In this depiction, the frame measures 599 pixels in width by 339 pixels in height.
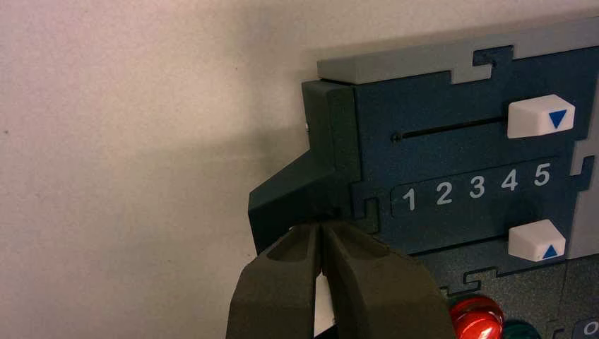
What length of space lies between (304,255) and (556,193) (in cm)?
11.3

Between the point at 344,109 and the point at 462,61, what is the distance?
0.045 metres

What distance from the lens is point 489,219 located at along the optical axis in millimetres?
127

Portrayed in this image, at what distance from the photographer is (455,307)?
5.51 inches

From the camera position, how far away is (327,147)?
11.3 centimetres

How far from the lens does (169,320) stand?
169 mm

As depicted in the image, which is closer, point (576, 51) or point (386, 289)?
point (386, 289)

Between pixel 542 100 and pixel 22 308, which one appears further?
pixel 22 308

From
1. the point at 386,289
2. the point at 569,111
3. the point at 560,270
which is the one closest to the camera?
the point at 386,289

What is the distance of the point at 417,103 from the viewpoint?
0.355 feet

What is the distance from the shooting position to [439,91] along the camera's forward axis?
0.108 m

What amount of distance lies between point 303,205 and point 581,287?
14.8 cm

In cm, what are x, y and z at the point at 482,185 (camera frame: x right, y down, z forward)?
(7.4, 0.6, 12.2)

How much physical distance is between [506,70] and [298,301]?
0.352 feet

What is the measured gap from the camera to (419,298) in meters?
0.070

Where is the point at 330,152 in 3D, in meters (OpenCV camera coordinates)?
(0.012, -0.007, 0.111)

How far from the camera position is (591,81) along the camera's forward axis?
4.52 inches

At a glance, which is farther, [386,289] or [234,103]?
[234,103]

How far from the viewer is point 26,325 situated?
0.160 m

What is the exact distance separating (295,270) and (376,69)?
70 millimetres

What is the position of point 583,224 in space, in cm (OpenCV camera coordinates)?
(12.8, 2.4, 13.6)

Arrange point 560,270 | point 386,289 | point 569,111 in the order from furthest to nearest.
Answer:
point 560,270 → point 569,111 → point 386,289
